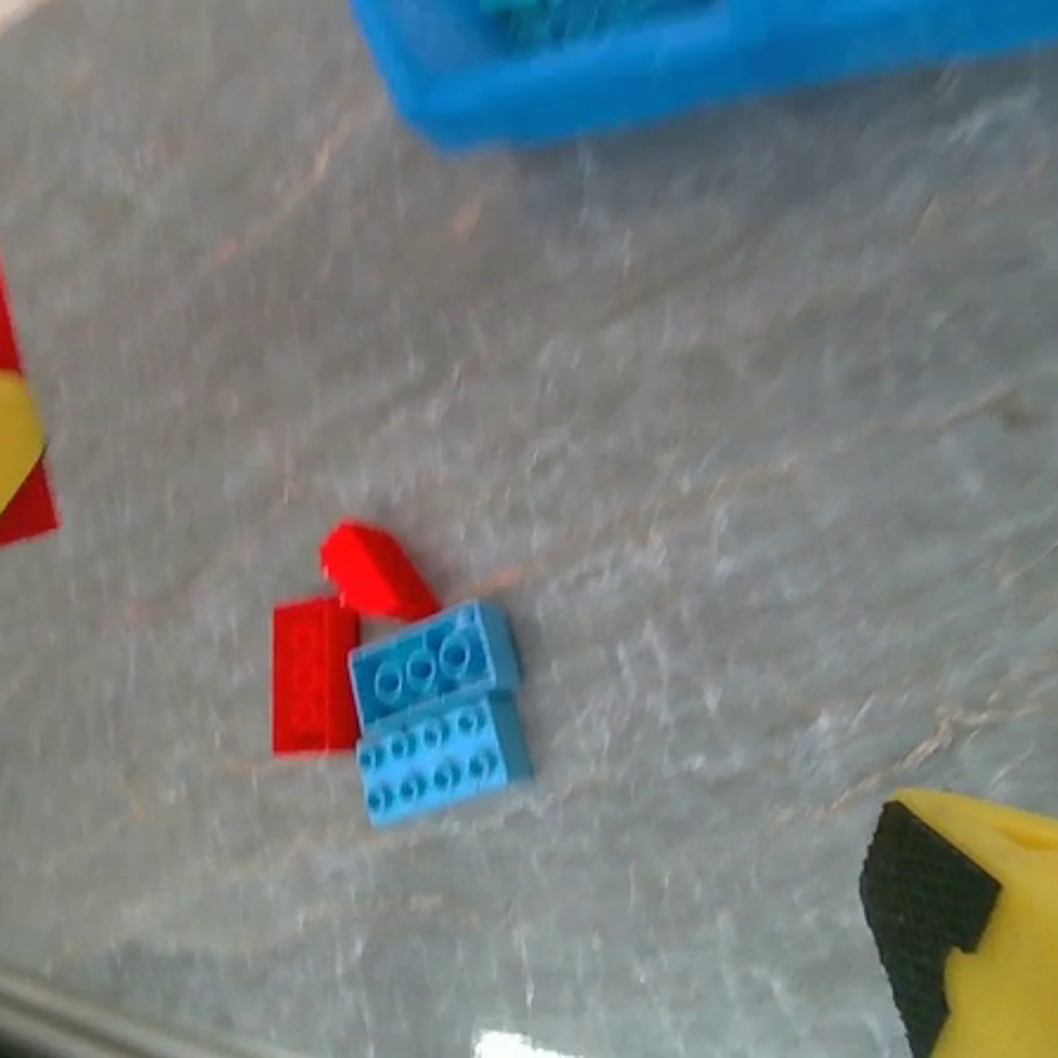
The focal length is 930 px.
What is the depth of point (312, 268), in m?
0.476
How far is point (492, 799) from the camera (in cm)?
34.8
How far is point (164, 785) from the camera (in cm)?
45.4
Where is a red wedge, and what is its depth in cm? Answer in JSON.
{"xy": [376, 567], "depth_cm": 36.6}
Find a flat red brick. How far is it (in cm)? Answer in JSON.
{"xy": [315, 676], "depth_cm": 38.7}
